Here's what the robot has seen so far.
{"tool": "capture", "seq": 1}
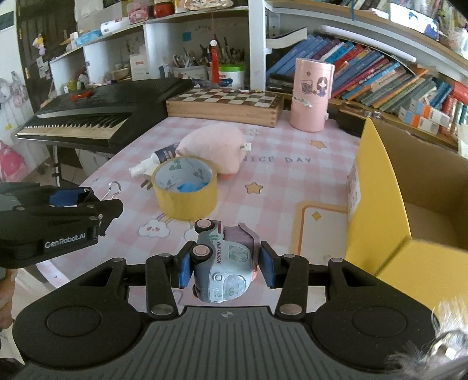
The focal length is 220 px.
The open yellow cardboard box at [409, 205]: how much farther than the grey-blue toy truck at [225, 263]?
153 mm

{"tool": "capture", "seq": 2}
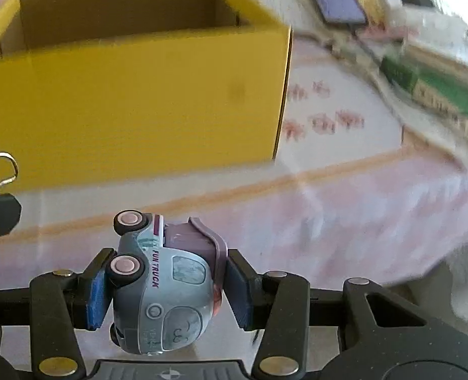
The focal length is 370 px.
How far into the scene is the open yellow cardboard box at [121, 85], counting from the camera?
229 mm

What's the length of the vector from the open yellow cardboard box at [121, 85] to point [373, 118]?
273 mm

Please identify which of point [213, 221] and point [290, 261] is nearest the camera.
Point [213, 221]

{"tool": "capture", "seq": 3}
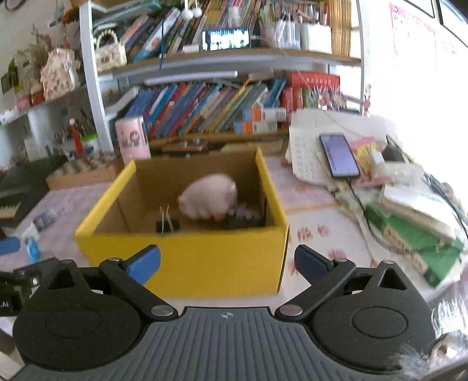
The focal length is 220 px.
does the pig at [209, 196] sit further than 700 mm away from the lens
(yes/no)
No

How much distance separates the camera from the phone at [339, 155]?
479 mm

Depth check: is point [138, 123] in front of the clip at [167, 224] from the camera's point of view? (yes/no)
No

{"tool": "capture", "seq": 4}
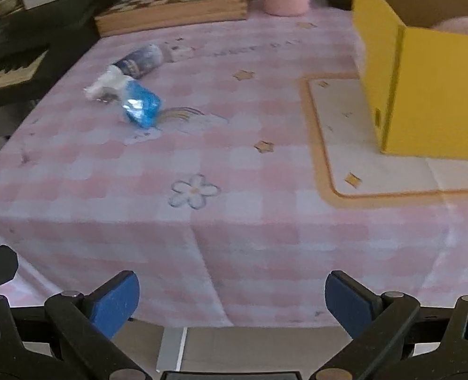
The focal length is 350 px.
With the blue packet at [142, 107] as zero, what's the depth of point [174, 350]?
547 mm

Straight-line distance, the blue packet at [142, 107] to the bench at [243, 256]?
183 mm

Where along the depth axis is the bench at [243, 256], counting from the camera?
277 mm

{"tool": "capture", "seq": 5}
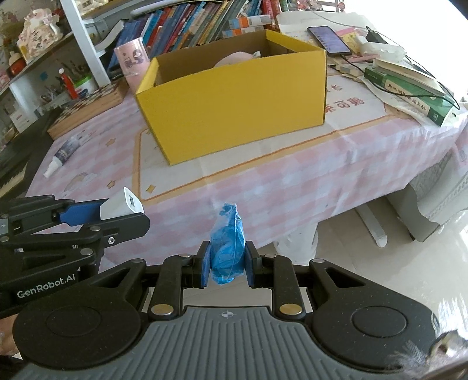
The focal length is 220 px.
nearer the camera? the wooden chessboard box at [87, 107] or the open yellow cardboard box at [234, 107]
The open yellow cardboard box

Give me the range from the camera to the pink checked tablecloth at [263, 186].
267 mm

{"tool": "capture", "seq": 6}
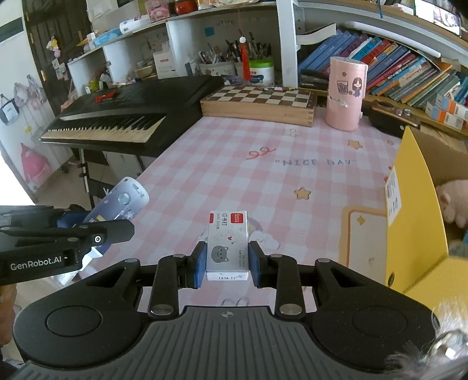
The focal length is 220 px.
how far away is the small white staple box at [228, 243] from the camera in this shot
143 mm

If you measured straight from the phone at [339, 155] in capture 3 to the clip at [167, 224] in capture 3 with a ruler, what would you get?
421 mm

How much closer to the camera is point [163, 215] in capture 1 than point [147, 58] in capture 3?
331 mm

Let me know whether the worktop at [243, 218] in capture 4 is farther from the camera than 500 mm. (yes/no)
No

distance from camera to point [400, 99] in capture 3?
870 mm

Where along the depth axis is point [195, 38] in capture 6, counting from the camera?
732 mm

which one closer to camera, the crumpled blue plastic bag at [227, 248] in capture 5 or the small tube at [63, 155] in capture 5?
The crumpled blue plastic bag

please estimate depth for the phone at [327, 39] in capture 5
444 mm

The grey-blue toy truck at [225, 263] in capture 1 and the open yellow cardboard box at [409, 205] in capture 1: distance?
344 mm

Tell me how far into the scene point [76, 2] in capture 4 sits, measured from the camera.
657 mm

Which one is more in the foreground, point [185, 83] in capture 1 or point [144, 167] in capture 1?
Point [144, 167] in capture 1

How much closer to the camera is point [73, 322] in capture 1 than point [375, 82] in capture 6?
435 mm

